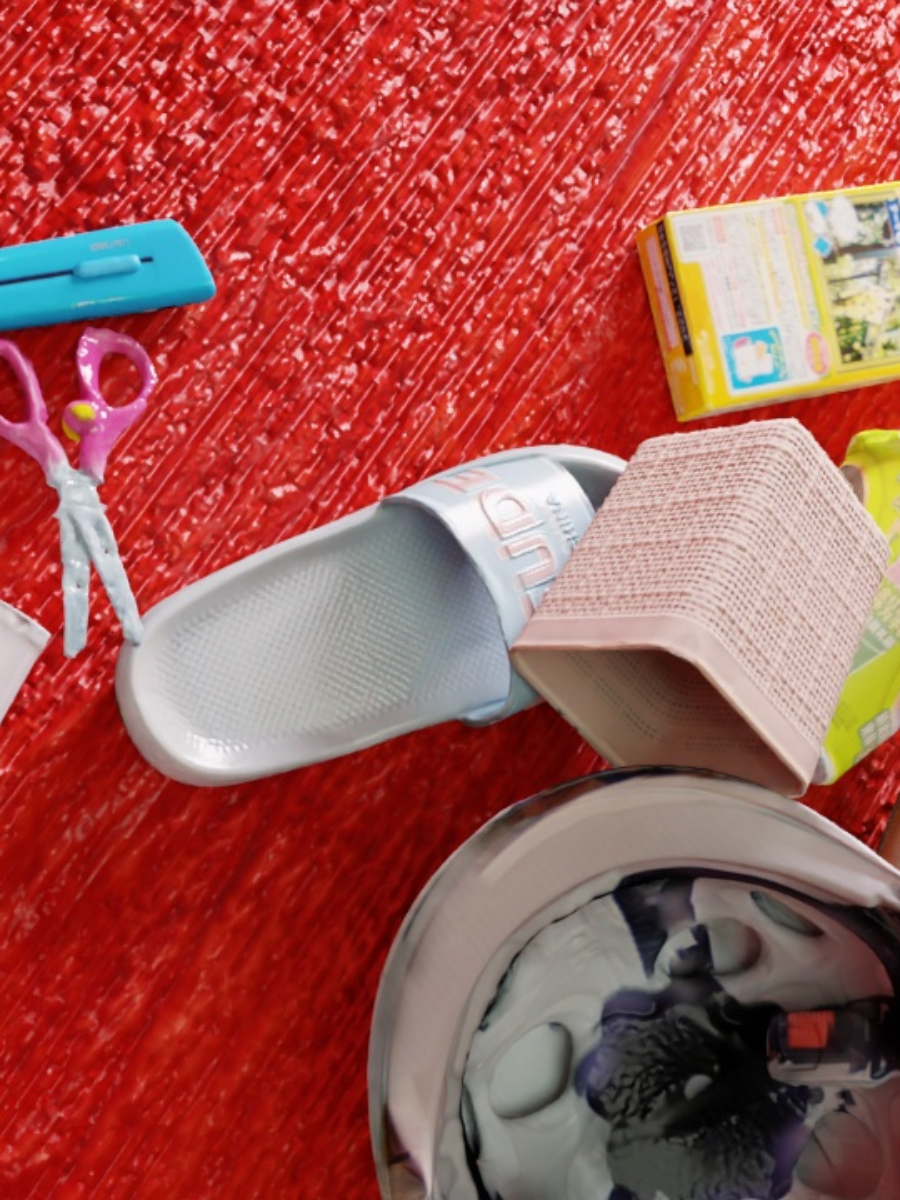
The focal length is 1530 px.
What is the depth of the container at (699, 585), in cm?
56.1
